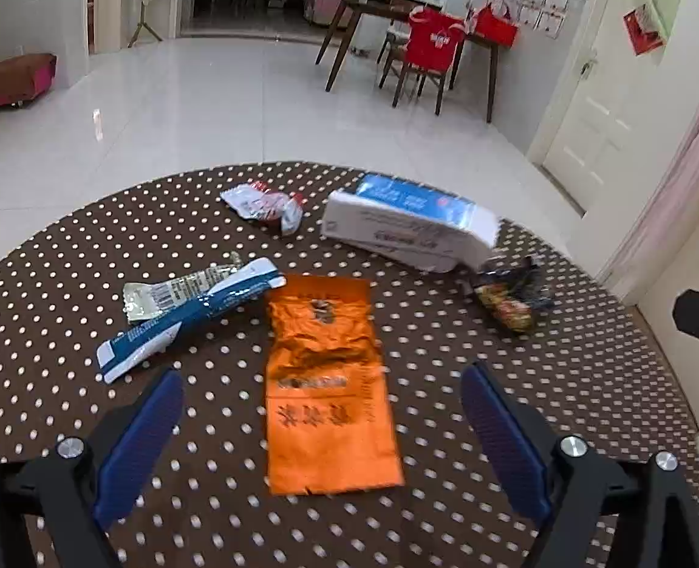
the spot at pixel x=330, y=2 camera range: 3.93 m
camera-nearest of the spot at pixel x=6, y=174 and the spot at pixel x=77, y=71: The spot at pixel x=6, y=174
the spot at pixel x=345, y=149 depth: 1.93 m
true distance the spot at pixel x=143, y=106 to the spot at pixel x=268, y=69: 1.24 m
